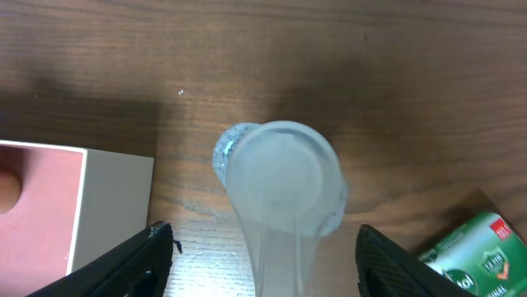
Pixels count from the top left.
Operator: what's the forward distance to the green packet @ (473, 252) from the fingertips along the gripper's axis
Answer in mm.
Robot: approx. 77 mm
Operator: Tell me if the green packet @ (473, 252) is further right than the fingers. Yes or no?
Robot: yes
